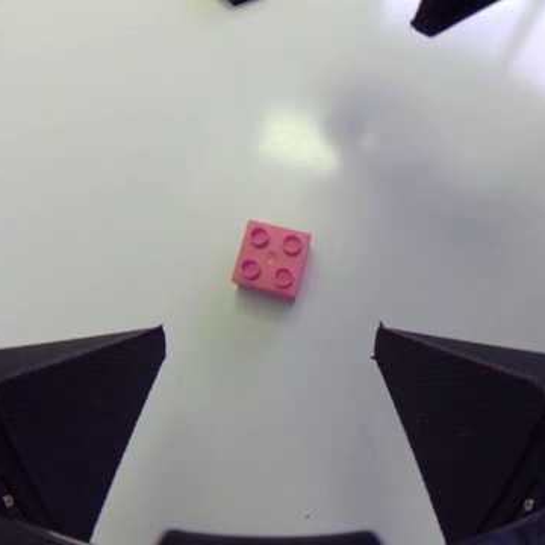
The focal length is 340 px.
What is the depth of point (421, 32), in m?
0.095
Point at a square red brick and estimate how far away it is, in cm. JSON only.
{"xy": [271, 261], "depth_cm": 16.0}
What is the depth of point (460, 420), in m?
0.061
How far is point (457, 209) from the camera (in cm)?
17.9
